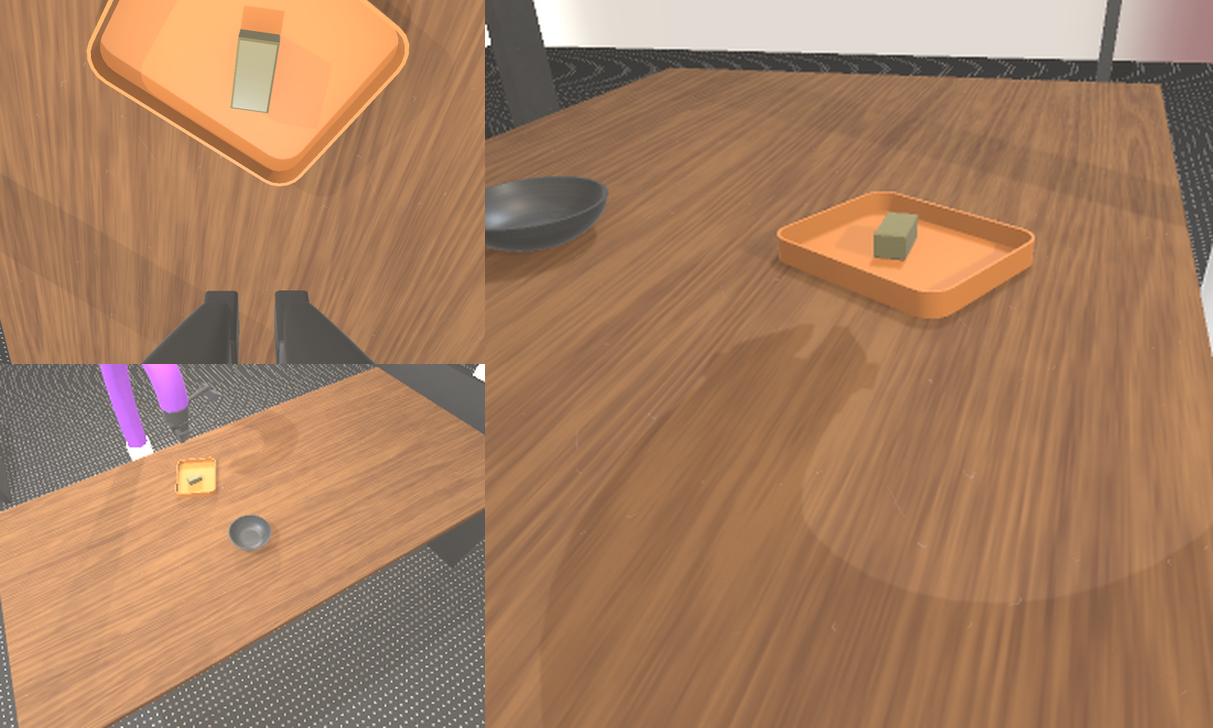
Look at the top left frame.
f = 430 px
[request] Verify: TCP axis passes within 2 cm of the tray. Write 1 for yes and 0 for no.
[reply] 0
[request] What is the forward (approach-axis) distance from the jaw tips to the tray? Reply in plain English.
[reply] Around 19.4 cm forward.
